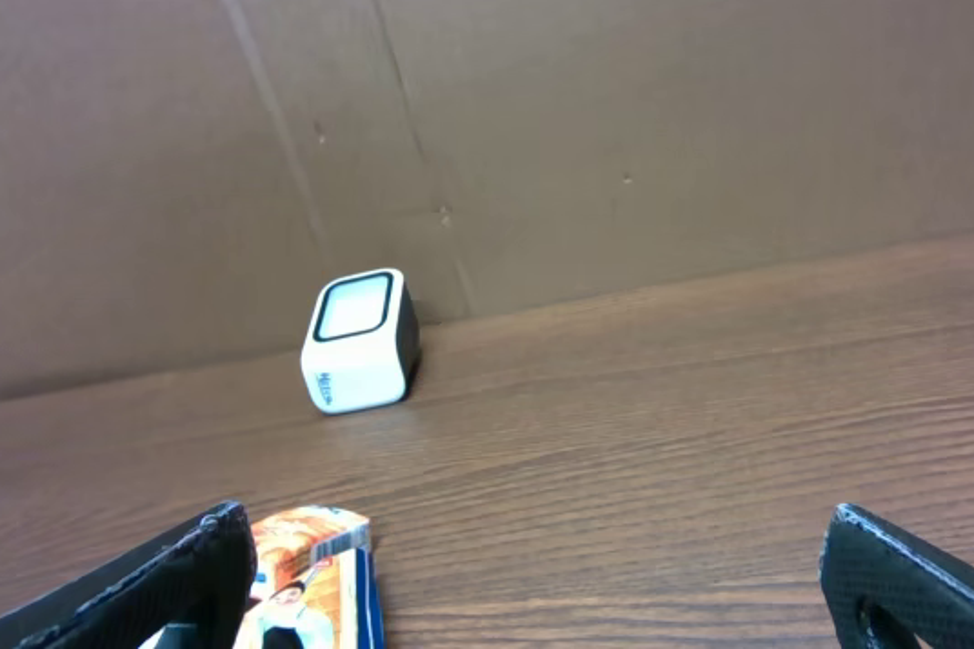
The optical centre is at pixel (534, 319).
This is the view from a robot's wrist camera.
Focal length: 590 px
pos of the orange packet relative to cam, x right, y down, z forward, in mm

(-111, 130, 295)

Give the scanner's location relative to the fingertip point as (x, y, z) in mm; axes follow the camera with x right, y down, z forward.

(-152, -16, 423)

